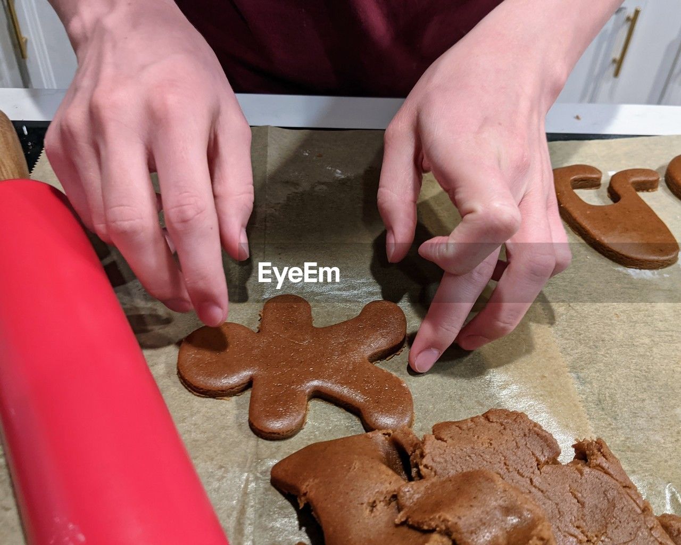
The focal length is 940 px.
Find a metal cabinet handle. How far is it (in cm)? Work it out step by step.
Pixel: (626, 41)
Edges: (614, 76), (637, 7)
Size in pixels = √((637 − 614)² + (76 − 7)²) = 73 px
Physical size ≈ 10.5 cm
Distance from the camera = focal length × physical size ÷ size in pixels = 940 × 10.5 ÷ 73 = 135.2 cm
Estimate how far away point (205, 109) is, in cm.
68.8
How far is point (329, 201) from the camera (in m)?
0.881
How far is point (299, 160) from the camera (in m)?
0.915
